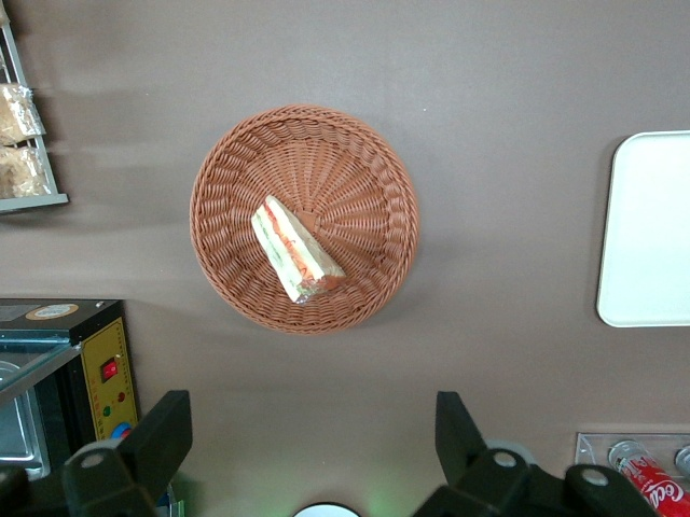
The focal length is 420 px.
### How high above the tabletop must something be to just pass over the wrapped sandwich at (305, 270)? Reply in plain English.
It reaches 4.8 in.

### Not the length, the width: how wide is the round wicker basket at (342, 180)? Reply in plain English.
Around 11.4 in, I'd say.

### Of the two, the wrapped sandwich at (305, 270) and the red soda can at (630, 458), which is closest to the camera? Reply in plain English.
It's the wrapped sandwich.

